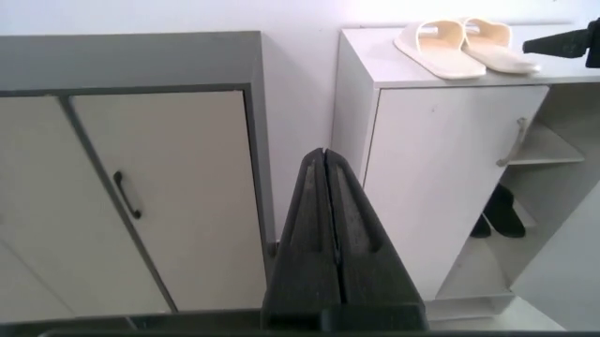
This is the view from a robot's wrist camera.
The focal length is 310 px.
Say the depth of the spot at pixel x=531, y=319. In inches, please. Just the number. 33.6
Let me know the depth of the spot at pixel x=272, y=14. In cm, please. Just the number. 57.6
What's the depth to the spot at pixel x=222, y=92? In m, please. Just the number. 0.391
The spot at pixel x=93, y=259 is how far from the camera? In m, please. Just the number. 0.571
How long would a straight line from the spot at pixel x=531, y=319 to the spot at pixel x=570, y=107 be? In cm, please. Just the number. 60.4
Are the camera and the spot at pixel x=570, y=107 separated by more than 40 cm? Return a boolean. True
